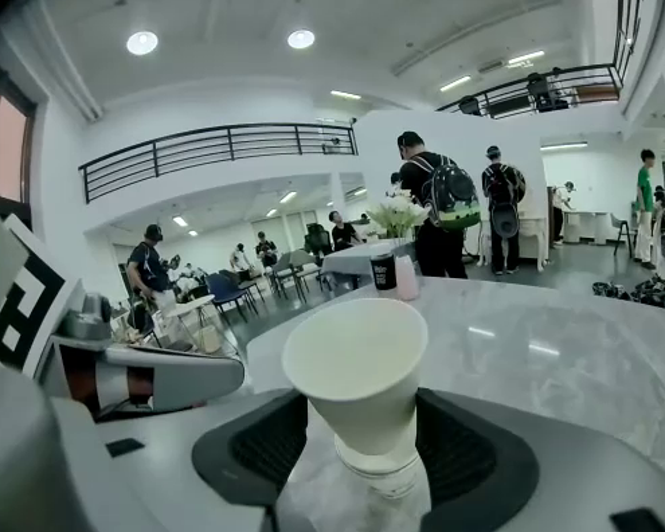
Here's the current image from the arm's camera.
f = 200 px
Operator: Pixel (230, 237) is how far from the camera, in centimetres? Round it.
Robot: Approx. 526cm
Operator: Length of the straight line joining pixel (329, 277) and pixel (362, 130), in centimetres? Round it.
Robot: Approx. 431cm
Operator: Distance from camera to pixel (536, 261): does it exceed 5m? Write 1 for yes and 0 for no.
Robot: 0
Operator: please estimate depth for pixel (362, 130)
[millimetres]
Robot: Approx. 4537mm
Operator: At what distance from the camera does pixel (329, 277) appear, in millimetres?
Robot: Approx. 1987mm
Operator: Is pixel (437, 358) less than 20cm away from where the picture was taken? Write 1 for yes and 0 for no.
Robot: 0
